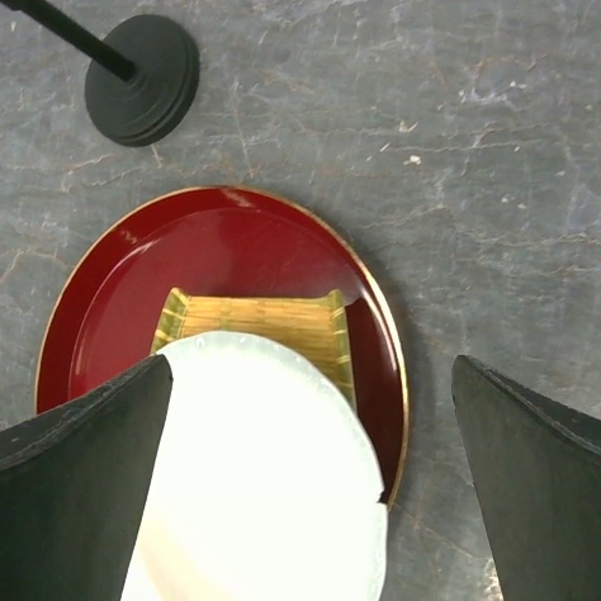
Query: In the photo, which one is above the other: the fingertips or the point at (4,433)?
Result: The fingertips.
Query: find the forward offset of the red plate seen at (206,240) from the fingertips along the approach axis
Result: About 19.7 cm.
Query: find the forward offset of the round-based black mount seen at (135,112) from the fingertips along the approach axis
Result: About 29.9 cm.
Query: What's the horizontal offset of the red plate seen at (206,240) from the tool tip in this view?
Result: Left 8.1 cm.
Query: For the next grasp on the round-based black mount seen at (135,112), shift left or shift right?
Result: Left.
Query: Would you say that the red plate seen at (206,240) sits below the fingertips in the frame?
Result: No.
